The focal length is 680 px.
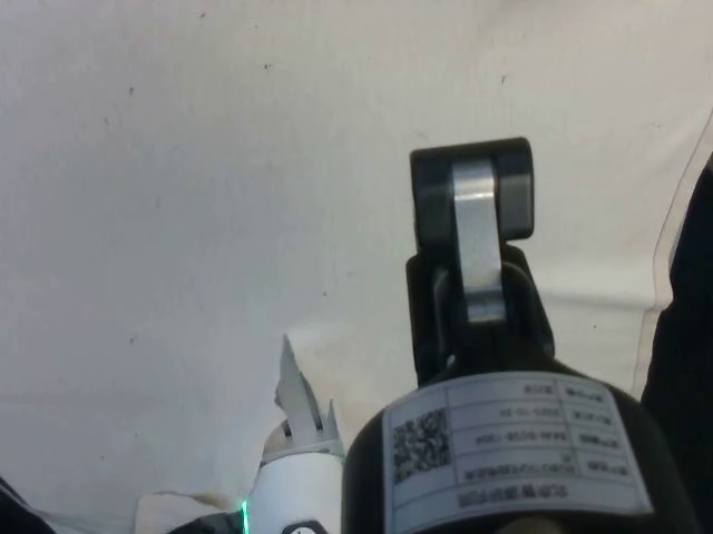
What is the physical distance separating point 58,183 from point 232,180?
0.446ft

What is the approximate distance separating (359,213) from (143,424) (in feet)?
1.21

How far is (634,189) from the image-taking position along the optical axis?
2.161 feet

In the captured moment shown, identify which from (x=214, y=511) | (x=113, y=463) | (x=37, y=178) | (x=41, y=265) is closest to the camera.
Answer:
(x=37, y=178)

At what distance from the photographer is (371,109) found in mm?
551

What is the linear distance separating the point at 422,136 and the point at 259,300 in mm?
232

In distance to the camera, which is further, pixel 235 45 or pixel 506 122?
pixel 506 122

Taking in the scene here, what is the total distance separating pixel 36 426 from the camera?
2.447 feet

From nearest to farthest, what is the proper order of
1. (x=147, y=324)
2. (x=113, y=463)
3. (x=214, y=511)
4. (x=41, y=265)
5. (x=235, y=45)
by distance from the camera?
(x=235, y=45) < (x=41, y=265) < (x=147, y=324) < (x=113, y=463) < (x=214, y=511)

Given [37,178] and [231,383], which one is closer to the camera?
[37,178]

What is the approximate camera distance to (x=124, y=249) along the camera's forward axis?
1.975 feet

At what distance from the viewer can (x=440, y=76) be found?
54.2 centimetres

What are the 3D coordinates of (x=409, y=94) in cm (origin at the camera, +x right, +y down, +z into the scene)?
(4.1, -15.0, 54.8)

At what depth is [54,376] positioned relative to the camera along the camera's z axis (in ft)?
2.29

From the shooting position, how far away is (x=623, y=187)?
2.150 ft

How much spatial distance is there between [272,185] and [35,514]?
1.898 ft

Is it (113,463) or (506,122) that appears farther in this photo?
(113,463)

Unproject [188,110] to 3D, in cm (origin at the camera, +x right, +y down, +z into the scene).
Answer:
(-13.0, -13.0, 52.3)

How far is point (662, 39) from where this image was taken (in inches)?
21.79

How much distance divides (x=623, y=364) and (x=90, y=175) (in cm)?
65.3

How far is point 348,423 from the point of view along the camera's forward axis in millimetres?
832

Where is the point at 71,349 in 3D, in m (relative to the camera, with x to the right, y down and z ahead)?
(-0.283, 0.070, 0.675)

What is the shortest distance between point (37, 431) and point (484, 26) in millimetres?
621
